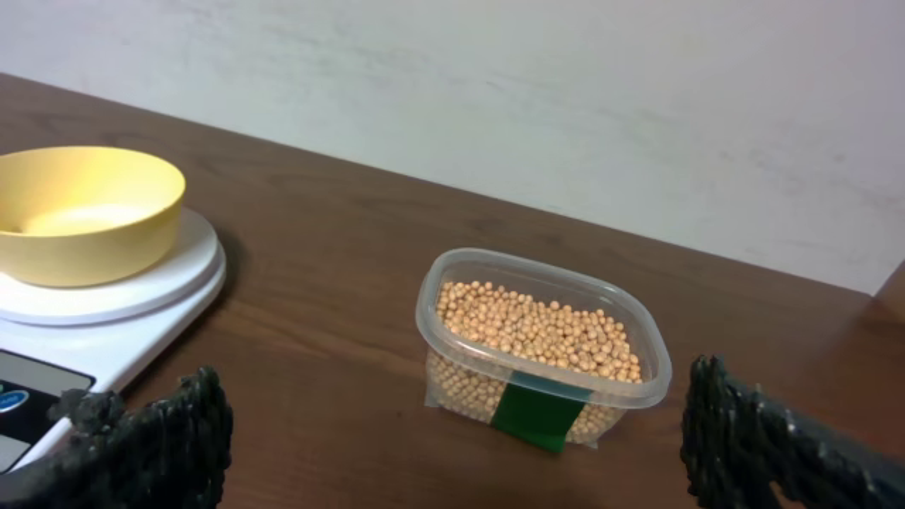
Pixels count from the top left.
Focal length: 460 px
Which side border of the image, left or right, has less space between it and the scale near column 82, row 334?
Left
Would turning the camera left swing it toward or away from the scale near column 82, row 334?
Toward
